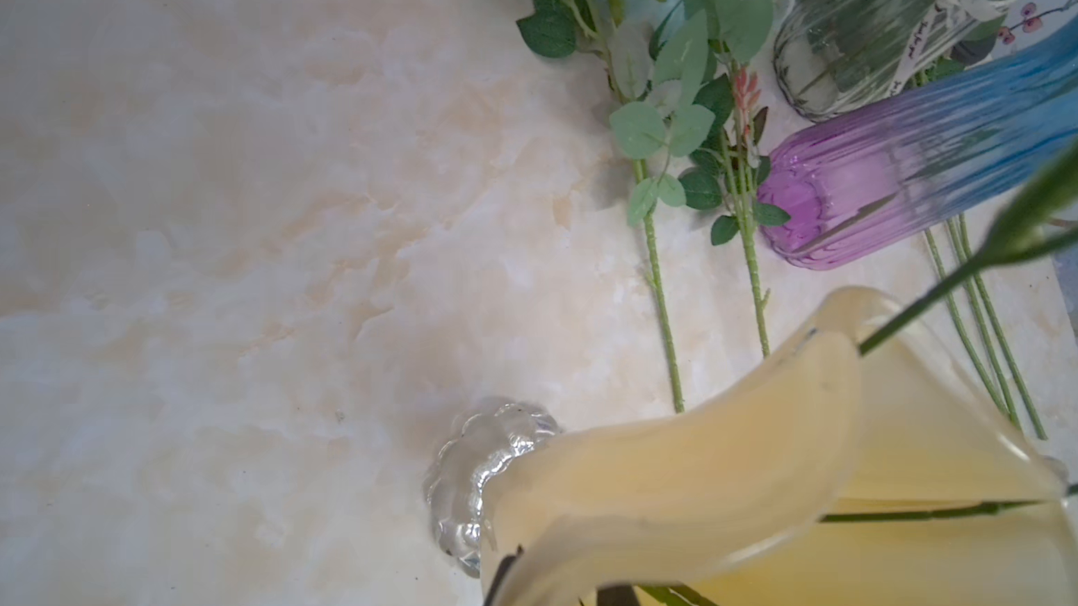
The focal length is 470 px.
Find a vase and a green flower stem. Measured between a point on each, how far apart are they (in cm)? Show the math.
Vase: pixel (884, 170), depth ≈ 30.1 cm
Green flower stem: pixel (1023, 390), depth ≈ 51.0 cm
Gap across the image ≈ 33.7 cm
Depth gap = 51.0 - 30.1 = 20.9 cm
Distance = √(gap across the image² + depth gap²) = √(33.7² + 20.9²) = 39.7 cm
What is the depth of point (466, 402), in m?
0.270
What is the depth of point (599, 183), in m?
0.324
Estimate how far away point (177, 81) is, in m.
0.231
